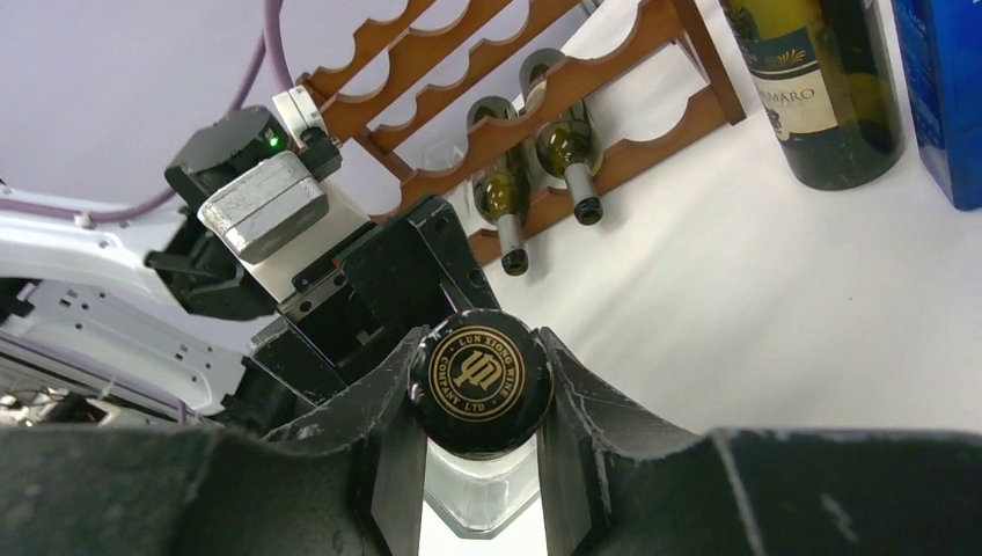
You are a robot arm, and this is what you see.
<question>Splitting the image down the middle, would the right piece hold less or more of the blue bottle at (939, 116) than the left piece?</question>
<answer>More.</answer>
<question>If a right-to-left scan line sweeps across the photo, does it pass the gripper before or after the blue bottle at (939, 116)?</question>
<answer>After.</answer>
